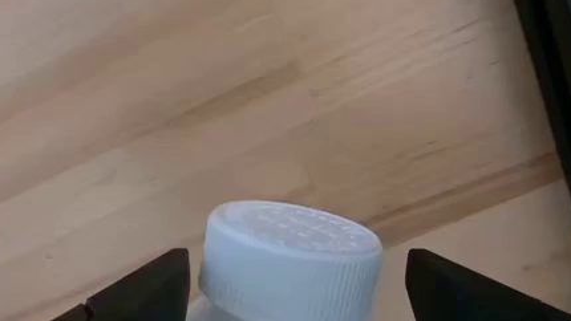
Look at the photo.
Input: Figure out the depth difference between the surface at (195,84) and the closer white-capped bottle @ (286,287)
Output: Depth difference is 3.4 cm.
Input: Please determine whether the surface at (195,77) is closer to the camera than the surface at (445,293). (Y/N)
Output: N.
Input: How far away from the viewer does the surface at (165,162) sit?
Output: 13.0 cm or so.
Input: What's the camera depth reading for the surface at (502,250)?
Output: Estimated at 13.6 cm.
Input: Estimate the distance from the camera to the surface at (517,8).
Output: Somewhere near 12.1 cm.
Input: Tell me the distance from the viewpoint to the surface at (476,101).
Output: Maybe 12.6 cm.
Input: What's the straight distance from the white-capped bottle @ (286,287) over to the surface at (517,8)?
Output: They're about 9.6 cm apart.
